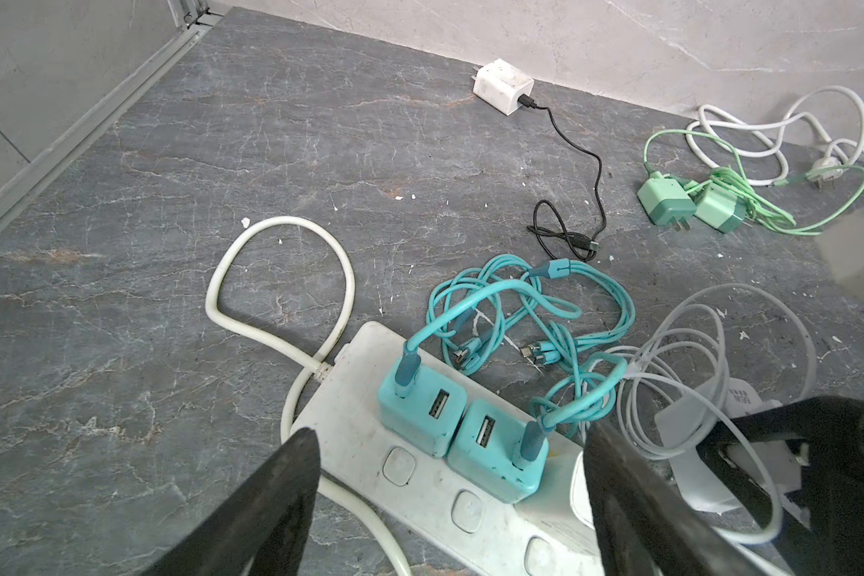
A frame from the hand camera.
Question: Assuming the plug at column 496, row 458 and the white charger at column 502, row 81 were identical in real size, which would cover fewer pixels, the white charger or the plug?
Answer: the white charger

Question: Would the plug need a longer hook than the white charger to pull it in to the camera?
Answer: no

Question: Sorting the white charger and the power strip by pixel row counted from the top, smallest first, which ends up first in the list: the white charger or the power strip?
Answer: the white charger

